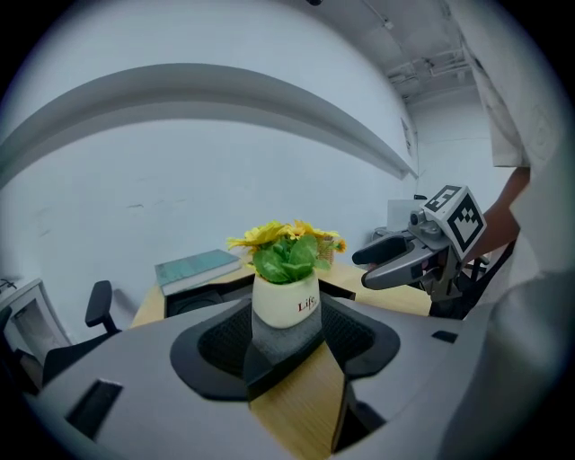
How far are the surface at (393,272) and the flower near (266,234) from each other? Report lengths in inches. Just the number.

6.4

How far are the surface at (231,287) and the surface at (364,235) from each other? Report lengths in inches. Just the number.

44.3

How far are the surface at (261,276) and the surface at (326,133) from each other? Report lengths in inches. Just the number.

35.3

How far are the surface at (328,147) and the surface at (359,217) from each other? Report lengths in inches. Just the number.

23.1

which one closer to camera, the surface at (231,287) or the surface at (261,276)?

surface at (261,276)

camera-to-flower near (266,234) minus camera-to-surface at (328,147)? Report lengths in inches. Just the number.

-22.1

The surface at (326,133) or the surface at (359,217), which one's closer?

surface at (326,133)

